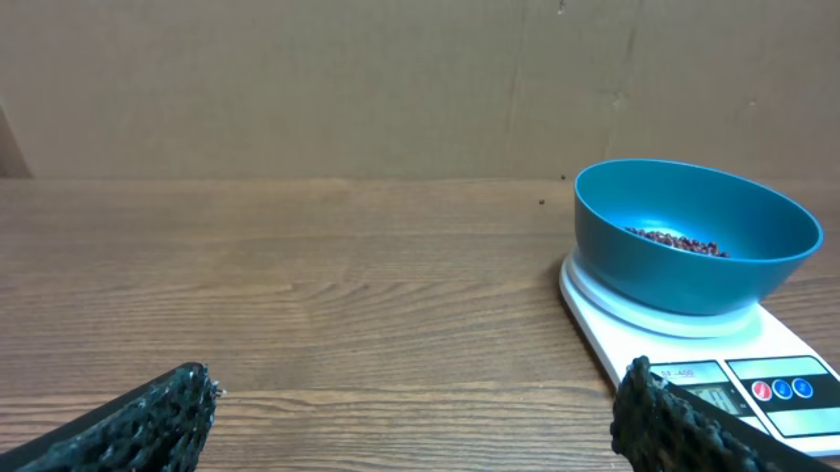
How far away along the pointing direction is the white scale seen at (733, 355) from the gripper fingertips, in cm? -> 16.0 cm from the fingertips.
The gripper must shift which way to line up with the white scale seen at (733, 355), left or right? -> For the white scale seen at (733, 355), it's right.
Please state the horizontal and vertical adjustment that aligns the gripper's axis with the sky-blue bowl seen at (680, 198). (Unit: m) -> You'd move 0.241 m right and 0.070 m down.
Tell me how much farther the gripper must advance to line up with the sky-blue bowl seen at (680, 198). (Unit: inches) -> 11.8 in ahead.
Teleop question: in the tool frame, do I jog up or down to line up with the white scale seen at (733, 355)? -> Move the gripper down.
